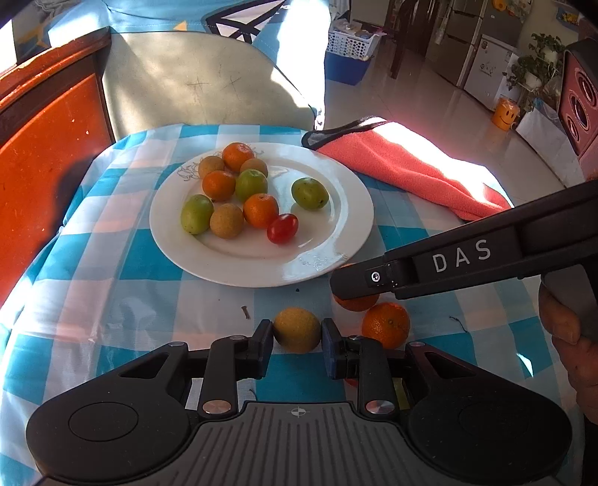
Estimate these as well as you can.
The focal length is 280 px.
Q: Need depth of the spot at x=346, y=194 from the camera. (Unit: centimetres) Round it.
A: 26
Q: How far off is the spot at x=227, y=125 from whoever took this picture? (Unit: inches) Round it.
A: 14
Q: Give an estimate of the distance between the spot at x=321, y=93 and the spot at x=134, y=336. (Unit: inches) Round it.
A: 15
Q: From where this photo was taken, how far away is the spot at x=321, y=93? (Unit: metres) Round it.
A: 0.35
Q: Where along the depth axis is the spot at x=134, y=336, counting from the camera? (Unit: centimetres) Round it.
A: 16
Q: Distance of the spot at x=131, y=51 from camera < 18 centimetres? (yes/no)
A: No
